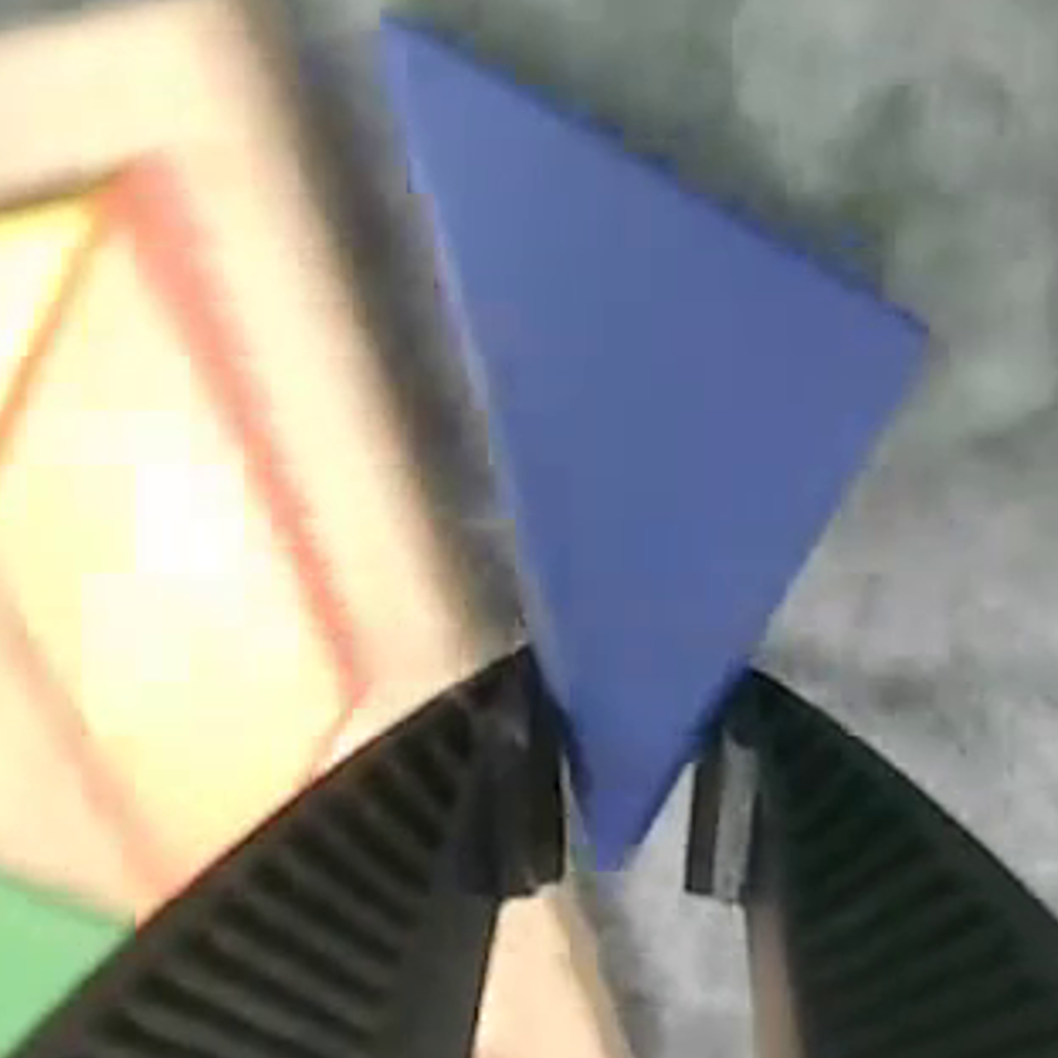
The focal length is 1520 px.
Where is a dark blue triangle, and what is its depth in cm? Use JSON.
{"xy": [642, 401], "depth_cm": 11.1}
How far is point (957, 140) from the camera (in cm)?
11.9
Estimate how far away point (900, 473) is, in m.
0.132
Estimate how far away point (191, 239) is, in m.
0.113
